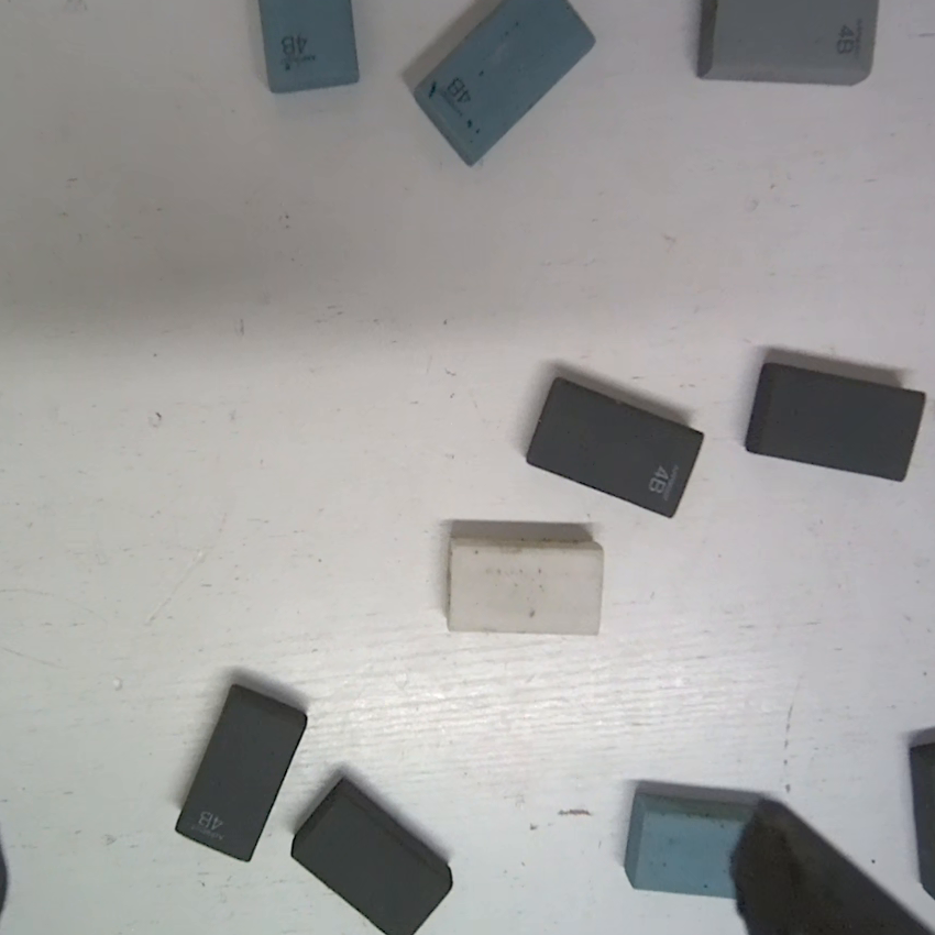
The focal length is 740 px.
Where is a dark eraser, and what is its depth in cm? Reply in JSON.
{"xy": [601, 441], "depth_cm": 21.1}
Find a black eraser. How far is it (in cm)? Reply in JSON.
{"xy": [352, 844], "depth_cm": 22.2}
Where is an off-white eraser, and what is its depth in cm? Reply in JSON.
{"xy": [520, 583], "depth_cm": 21.3}
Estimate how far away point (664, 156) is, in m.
0.211
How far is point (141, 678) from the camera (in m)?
0.225
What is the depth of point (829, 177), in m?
0.213
